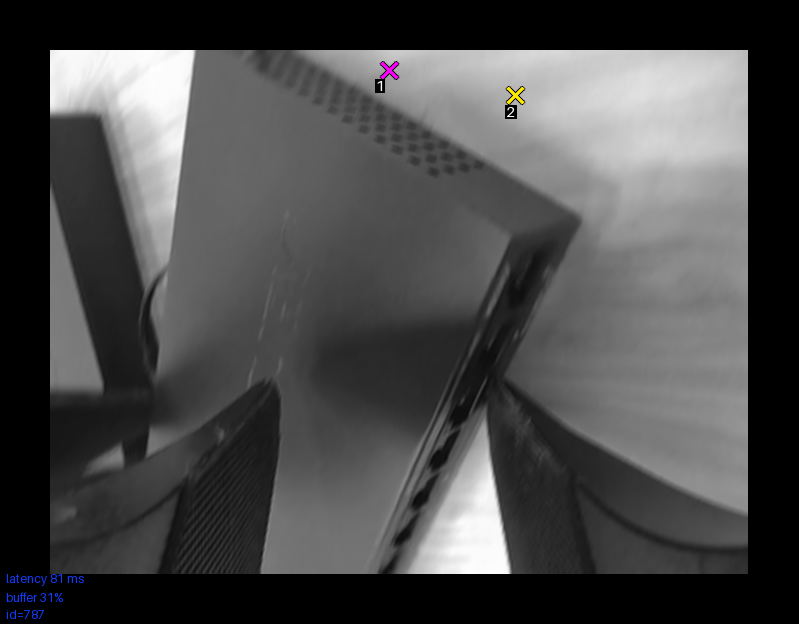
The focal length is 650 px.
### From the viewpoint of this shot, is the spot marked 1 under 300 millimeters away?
yes

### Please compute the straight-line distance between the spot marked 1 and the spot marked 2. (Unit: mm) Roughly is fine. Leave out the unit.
34

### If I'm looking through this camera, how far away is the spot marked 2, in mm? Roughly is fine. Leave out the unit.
130

